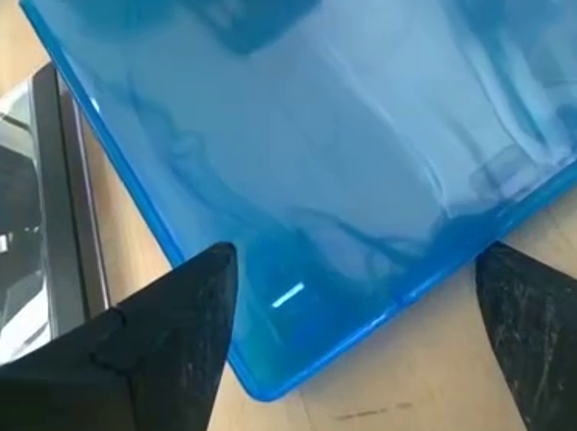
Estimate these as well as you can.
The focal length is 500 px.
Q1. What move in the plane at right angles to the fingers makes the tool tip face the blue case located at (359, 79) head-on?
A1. Left: 0.0 centimeters / up: 3.5 centimeters.

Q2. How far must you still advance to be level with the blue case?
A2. Approx. 3.7 centimeters.

